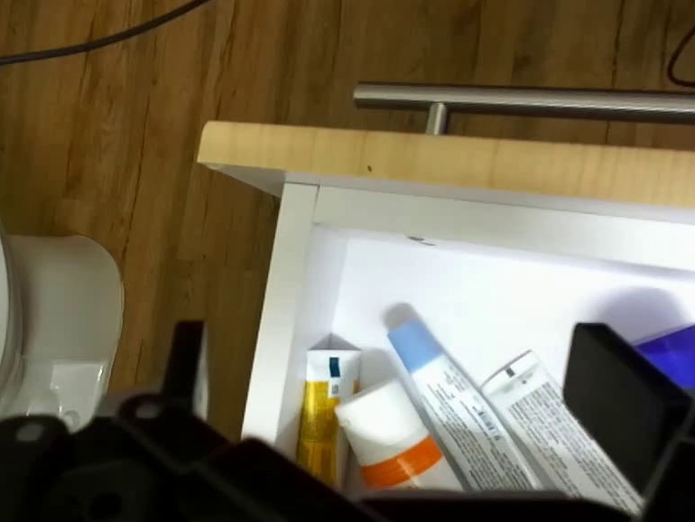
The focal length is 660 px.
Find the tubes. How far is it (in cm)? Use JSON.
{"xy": [469, 420], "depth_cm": 28.4}
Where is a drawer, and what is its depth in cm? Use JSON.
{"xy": [284, 293], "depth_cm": 28.1}
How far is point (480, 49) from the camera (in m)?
1.029
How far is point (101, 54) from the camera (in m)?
1.348
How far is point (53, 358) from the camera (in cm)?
119.4
